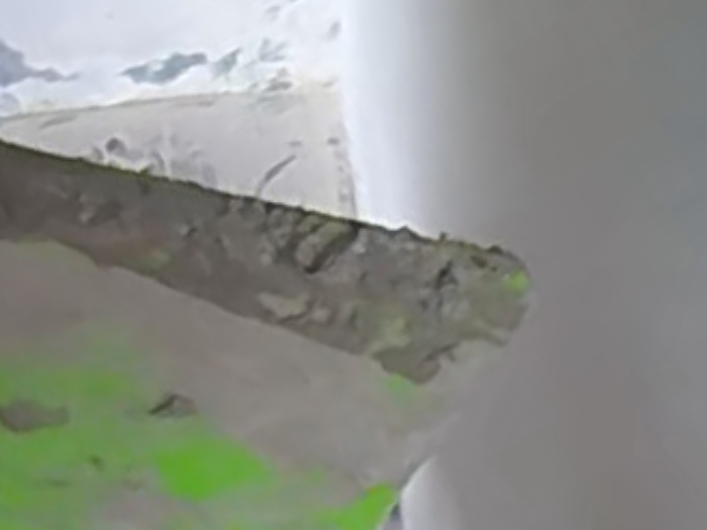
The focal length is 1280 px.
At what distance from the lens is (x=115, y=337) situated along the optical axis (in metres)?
0.225

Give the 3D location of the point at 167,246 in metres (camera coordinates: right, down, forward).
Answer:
(-0.031, -0.003, 0.212)

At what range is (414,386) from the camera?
225 millimetres

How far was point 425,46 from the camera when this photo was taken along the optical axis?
4.813 feet

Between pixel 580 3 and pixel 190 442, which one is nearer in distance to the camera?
pixel 190 442

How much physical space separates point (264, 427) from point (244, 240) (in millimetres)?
42

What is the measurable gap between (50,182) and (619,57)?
131.5 centimetres

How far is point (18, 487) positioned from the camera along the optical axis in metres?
0.249

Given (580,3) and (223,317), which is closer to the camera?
(223,317)

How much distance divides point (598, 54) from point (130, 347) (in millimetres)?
1303

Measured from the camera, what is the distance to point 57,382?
0.760 ft

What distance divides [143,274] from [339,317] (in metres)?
0.034

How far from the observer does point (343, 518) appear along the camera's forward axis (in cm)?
24.5

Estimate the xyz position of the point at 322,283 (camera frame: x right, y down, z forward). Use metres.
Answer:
(-0.005, 0.003, 0.212)

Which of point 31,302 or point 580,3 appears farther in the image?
point 580,3

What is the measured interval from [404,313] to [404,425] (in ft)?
0.084

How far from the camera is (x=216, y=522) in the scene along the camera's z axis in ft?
0.816

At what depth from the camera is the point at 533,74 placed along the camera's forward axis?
4.870ft

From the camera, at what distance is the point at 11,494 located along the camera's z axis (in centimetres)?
25.1

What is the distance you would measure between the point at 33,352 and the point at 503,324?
8.4 cm

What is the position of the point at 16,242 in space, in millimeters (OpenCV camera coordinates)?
(-57, -4, 214)
